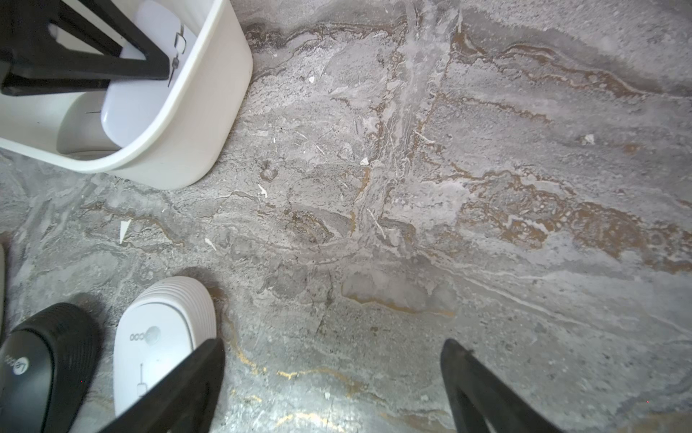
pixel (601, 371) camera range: 12.6 centimeters
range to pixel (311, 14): 22.7 centimeters
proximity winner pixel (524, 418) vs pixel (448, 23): pixel (524, 418)
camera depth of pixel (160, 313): 14.7 centimeters
